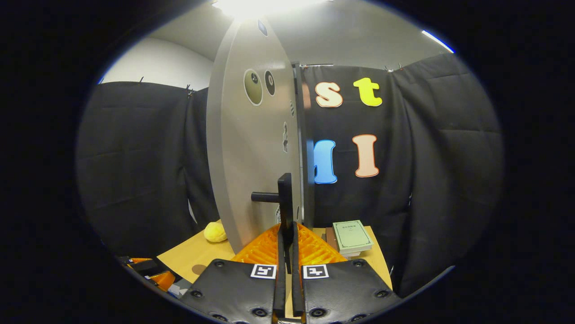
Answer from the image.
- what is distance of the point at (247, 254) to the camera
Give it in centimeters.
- approx. 8.4 cm
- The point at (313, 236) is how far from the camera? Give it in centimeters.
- approx. 11.1 cm
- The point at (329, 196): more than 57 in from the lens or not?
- nope
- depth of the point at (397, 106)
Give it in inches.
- approx. 30.5 in
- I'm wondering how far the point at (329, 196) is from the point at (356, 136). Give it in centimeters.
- approx. 49.8 cm
